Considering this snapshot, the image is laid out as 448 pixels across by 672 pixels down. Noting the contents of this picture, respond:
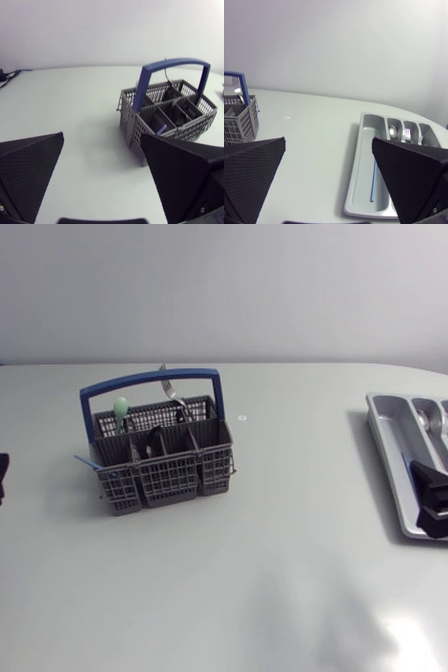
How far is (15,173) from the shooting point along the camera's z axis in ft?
0.157

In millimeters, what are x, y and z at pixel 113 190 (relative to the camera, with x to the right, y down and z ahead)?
(4, 164, 264)

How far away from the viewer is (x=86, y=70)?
66.5 cm

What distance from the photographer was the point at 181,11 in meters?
0.535

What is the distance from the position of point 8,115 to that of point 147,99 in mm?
459

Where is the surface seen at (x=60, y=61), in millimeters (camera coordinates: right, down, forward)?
(-271, -261, 671)

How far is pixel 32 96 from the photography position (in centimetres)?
49.0

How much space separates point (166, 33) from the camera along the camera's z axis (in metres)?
0.622

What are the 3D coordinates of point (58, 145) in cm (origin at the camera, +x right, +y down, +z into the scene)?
(-3.8, 2.5, 9.5)

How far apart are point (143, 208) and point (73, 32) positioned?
713 mm

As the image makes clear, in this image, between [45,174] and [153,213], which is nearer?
[45,174]

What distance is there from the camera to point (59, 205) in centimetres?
22.5

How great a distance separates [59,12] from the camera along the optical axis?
19.53 inches

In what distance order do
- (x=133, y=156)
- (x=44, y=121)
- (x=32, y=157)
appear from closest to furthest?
(x=32, y=157)
(x=133, y=156)
(x=44, y=121)

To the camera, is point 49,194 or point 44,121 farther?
point 44,121

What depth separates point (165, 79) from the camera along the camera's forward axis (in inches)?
24.78

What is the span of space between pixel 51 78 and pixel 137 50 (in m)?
0.455

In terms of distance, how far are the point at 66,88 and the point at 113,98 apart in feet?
0.650

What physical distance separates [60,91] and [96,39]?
0.320 metres

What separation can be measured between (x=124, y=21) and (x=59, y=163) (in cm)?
64.3

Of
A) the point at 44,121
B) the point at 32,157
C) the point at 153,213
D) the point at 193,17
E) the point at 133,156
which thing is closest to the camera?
the point at 32,157

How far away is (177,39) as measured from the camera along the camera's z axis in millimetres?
646
